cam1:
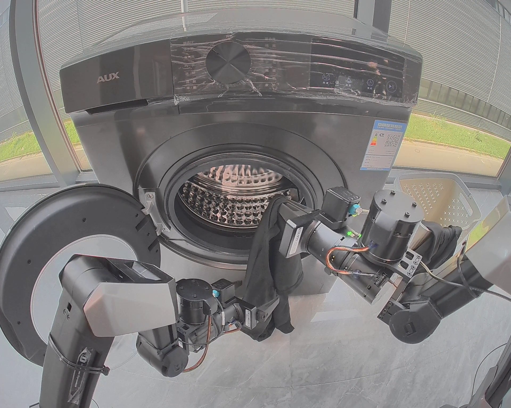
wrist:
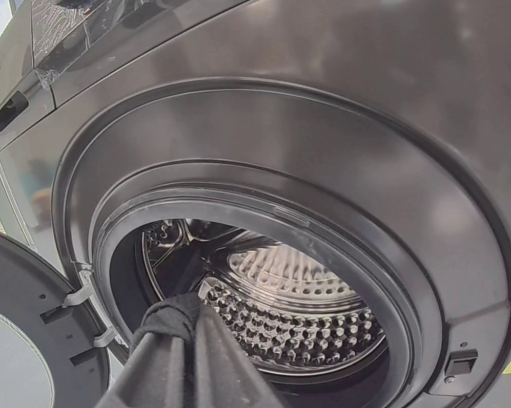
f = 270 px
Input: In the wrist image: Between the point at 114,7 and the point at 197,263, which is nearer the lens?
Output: The point at 114,7.
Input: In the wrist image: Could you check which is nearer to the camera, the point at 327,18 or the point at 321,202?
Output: The point at 327,18.
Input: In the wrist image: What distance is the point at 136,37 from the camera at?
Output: 12.7 centimeters.
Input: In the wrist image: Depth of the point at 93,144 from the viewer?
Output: 18.5 centimeters.
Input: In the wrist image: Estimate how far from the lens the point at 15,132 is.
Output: 21.2 centimeters.
